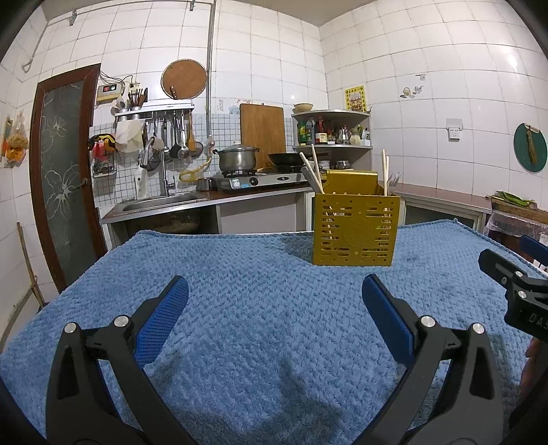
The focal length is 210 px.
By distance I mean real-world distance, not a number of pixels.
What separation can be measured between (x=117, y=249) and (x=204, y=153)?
1.249 m

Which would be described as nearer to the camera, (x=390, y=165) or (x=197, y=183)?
(x=197, y=183)

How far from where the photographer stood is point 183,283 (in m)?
0.104

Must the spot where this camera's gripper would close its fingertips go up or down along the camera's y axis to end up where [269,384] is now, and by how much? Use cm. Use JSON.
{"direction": "down", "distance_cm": 11.4}

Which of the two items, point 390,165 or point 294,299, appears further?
point 390,165

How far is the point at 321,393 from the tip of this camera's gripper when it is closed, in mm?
124

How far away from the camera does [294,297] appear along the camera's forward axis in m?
0.279

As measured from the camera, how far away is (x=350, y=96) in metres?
1.806

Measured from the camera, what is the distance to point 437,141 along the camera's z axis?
47.53 inches

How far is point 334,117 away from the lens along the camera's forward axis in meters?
1.778

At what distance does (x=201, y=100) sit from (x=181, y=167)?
1.807 feet

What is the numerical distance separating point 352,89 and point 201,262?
2.168 meters

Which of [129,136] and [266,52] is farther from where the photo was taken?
[266,52]

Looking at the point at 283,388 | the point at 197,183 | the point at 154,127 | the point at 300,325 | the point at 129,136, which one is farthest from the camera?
the point at 197,183

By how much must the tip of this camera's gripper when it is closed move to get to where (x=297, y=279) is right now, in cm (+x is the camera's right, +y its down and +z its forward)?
(3.8, 6.2, 19.2)

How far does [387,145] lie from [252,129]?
1196 mm

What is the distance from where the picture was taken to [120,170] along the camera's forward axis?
3.888ft

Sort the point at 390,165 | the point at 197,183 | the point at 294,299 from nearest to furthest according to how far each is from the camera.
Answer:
the point at 294,299, the point at 197,183, the point at 390,165

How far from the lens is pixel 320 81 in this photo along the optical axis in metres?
1.956

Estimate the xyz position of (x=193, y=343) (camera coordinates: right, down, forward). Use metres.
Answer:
(-0.089, 0.138, 0.192)

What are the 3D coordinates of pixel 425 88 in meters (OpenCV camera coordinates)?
(1.236, -1.056, 1.133)

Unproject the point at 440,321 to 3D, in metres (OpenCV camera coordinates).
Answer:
(0.213, 0.132, 0.182)

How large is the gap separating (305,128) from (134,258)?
6.055 feet

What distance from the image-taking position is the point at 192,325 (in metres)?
0.220

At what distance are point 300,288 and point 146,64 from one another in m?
1.794

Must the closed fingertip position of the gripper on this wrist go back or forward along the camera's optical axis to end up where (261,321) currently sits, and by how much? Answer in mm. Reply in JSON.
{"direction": "forward", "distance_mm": 103}

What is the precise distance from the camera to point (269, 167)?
5.728 ft
